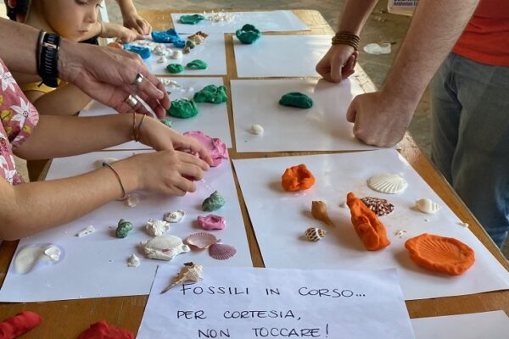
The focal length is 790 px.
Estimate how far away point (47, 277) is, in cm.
106.2
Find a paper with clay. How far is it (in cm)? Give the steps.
Pixel: (294, 119)
Edges: (233, 113), (374, 147)
Span in the image = √((374 − 233)² + (147 − 113)²) = 145 px
Physical span ≈ 26.5 cm
Distance from the camera = focal length × physical span / span in the image = 790 × 26.5 / 145 = 144.4 cm
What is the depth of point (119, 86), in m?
1.350
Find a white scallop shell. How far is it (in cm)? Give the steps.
Pixel: (388, 183)
Edges: (367, 182), (407, 185)
Span in the image = √((407 − 367)² + (185 − 182)²) = 40 px
Physical span ≈ 6.2 cm
Distance from the camera = focal length × physical span / span in the image = 790 × 6.2 / 40 = 122.5 cm
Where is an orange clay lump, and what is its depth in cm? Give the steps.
Pixel: (440, 253)
Edges: (405, 244), (472, 262)
Span in the image = √((472 − 405)² + (262 − 244)²) = 69 px
Physical span ≈ 9.7 cm
Distance from the camera = focal length × physical span / span in the image = 790 × 9.7 / 69 = 111.1 cm
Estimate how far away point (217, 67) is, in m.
1.647
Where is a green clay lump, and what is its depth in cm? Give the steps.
Pixel: (211, 94)
Edges: (193, 97), (226, 93)
Span in the image = √((226 − 193)² + (97 − 93)²) = 33 px
Physical span ≈ 6.1 cm
Distance from the camera = focal length × physical span / span in the image = 790 × 6.1 / 33 = 146.0 cm
